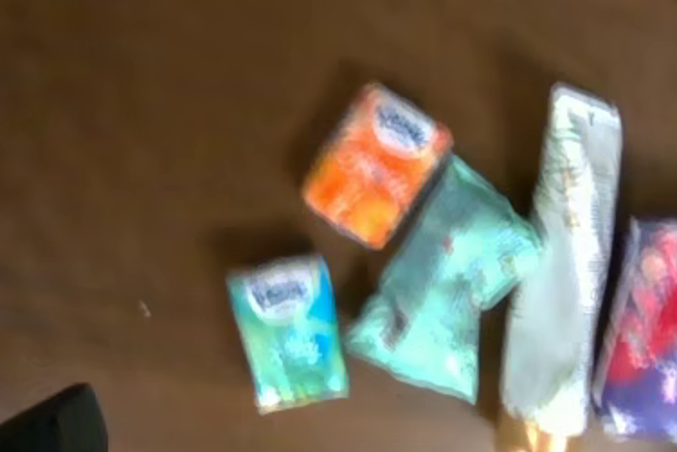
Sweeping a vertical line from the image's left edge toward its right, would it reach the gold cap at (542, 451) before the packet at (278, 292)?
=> no
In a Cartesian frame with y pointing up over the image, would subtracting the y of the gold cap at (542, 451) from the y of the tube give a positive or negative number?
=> positive
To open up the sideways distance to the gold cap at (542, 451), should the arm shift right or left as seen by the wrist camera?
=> left
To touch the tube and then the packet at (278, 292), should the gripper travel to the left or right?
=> left
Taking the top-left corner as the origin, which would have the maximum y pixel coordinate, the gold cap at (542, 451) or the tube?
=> the gold cap
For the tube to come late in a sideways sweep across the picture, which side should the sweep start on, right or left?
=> left
